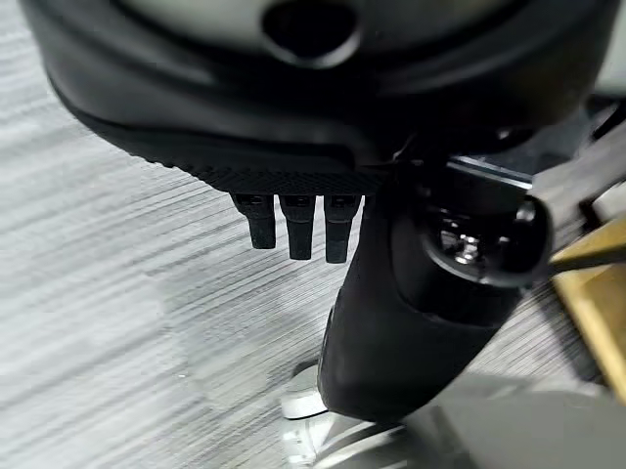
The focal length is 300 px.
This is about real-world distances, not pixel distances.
Estimate the distance that separates pixel (x=403, y=411) and pixel (x=329, y=347).
35 millimetres
Report the depth value at pixel (x=417, y=235).
65 millimetres
Is pixel (x=403, y=411) nearer the camera than pixel (x=82, y=86) is?
No
Would you say pixel (x=550, y=218) lies more than 30 millimetres from where the camera is?
Yes
Give the depth of pixel (x=329, y=347) relative to the camera.
113 millimetres
